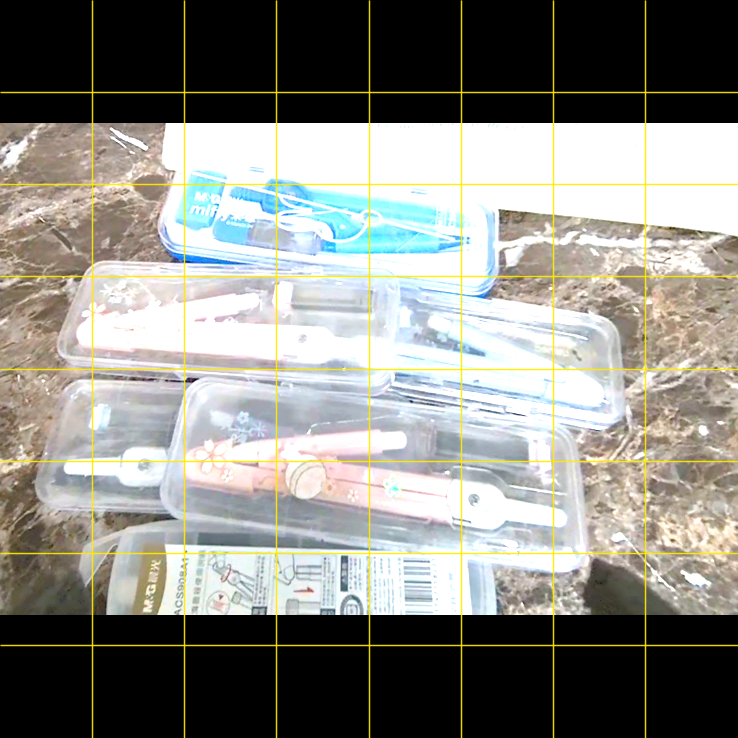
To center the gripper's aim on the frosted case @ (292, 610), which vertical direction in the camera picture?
down

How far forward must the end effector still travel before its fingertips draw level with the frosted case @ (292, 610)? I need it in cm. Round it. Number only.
4

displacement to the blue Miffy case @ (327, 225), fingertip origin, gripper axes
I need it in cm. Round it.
left 0, then up 2, then forward 17

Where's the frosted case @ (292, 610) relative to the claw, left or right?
left

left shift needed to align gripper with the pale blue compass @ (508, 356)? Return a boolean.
false

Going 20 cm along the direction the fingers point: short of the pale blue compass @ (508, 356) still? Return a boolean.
false

